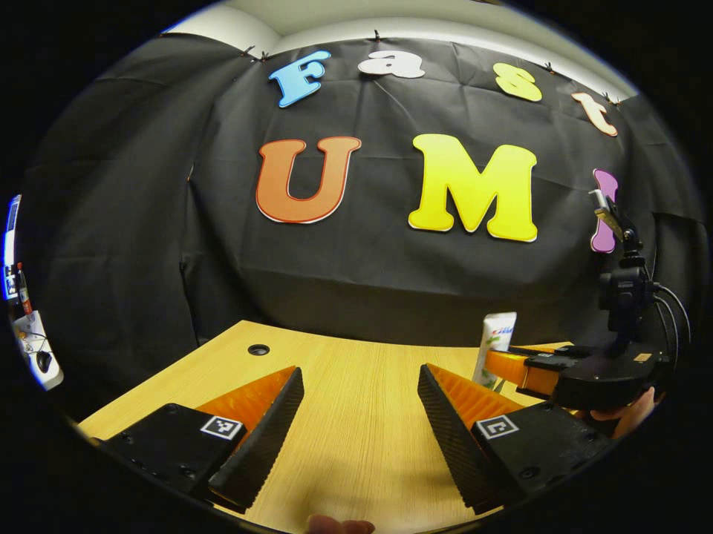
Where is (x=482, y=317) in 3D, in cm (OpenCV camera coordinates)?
(31.3, 14.3, 52.0)

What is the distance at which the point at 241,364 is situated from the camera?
40.9cm

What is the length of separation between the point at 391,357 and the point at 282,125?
771mm

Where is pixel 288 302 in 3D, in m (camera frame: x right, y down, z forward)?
(-0.176, 0.103, 0.590)

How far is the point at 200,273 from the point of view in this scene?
1.931ft

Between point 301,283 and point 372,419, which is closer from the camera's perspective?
point 372,419

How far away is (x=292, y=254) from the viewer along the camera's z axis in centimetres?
57.7

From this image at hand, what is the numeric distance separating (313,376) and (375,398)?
130 mm

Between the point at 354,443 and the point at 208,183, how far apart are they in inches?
29.66

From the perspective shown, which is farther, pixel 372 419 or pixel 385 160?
pixel 385 160

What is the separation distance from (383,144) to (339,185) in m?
0.172

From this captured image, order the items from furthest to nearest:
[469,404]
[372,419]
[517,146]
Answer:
[517,146]
[372,419]
[469,404]

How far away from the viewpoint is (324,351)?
0.511 meters

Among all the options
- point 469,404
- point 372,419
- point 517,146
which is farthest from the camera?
point 517,146

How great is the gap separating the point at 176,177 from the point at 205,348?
0.534m

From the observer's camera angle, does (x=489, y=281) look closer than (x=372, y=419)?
No

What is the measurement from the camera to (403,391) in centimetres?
37.7

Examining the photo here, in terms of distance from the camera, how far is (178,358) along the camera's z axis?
0.525 m

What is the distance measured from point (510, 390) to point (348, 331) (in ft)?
1.374

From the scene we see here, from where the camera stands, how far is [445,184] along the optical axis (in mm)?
508

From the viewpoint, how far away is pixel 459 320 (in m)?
0.531

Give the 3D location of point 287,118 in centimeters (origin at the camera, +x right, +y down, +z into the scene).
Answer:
(-21.0, -50.5, 55.7)

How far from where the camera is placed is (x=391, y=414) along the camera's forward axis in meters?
0.313
